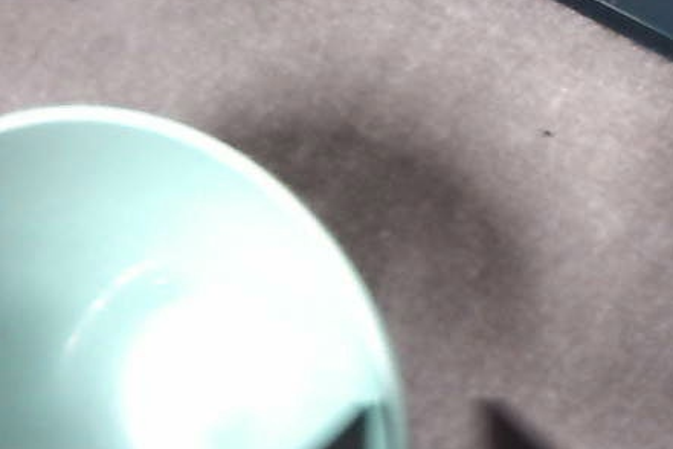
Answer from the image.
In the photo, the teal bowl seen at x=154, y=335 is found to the left of the gripper.
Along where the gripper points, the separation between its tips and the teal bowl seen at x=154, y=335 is 3.9 cm.
